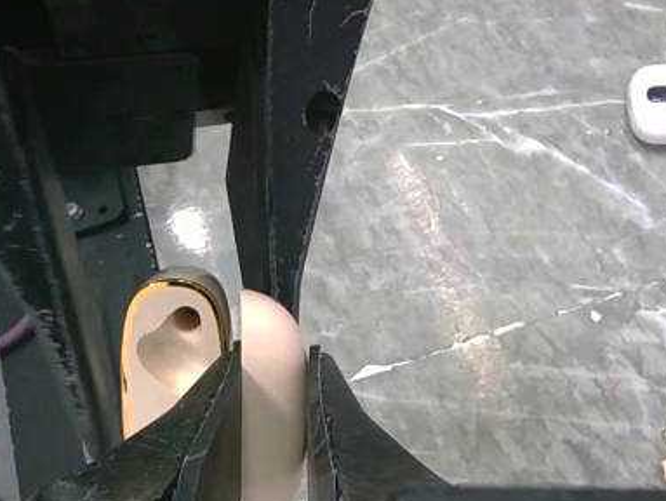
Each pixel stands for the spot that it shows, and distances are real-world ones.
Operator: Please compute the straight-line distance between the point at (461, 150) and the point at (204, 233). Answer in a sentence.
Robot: It comes to 18.3 centimeters.
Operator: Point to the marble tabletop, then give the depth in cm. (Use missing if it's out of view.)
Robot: (566, 254), 43.5 centimeters
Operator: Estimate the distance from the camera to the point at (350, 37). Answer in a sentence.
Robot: The depth is 13.2 centimeters.
